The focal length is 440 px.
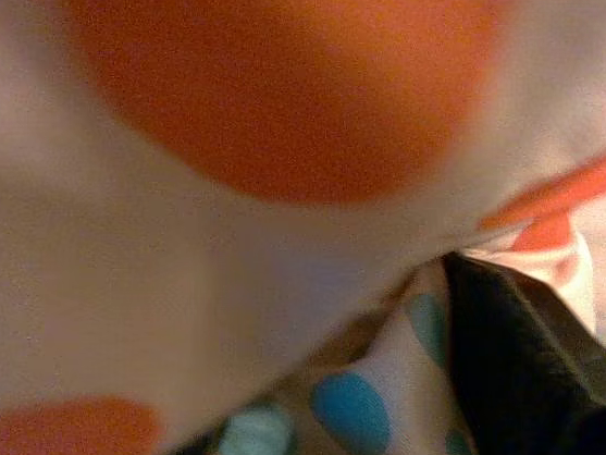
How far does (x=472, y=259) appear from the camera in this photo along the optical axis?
9.0 centimetres

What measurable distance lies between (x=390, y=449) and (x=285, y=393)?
21 mm

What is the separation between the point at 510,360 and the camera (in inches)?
2.70

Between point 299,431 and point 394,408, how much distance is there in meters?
0.02

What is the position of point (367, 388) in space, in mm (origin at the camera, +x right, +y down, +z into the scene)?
(11, 27, 73)

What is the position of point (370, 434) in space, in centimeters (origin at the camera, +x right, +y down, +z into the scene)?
(1.1, 3.3, 7.0)

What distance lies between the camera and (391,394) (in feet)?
0.24

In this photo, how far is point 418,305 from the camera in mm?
82

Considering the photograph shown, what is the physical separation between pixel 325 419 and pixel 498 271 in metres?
0.04

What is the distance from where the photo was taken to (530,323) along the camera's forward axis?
0.224 ft

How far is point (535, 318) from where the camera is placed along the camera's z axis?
2.70 inches

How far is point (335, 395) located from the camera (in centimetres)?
7.4

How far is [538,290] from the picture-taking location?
78 mm

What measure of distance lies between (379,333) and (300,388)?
0.057 feet

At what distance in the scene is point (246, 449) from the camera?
75 mm

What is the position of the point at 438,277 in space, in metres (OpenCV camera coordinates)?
(0.027, 0.010, 0.087)

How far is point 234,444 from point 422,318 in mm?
40
